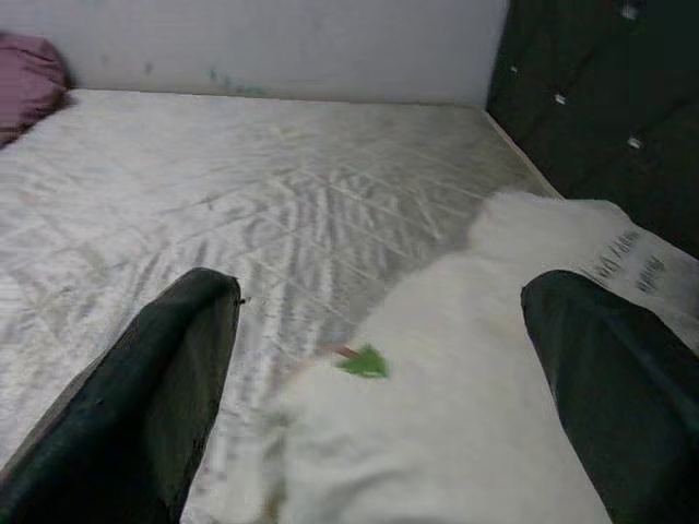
Tell me if point (528, 437) is nearer to the camera than 200 mm.
A. Yes B. No
B
What distance separates the small green scrap at (363, 364) from the camera?
A. 851 mm B. 396 mm
B
Where along the depth axis is point (482, 407), counting from the camera?
A. 349 mm B. 750 mm
A
